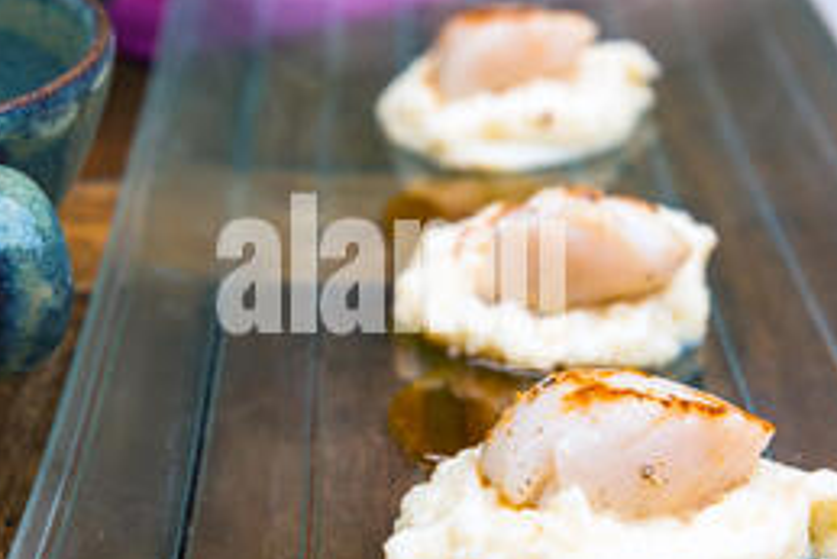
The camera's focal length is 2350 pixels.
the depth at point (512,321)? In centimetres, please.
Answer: Somewhere near 43.4 centimetres.
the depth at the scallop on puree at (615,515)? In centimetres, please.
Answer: Somewhere near 36.7 centimetres.
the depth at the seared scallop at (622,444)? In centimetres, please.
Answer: Somewhere near 36.6 centimetres.
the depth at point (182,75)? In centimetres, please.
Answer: Somewhere near 52.5 centimetres.
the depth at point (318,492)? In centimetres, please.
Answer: Somewhere near 37.6 centimetres.
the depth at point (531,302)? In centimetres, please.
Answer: Somewhere near 44.1 centimetres.
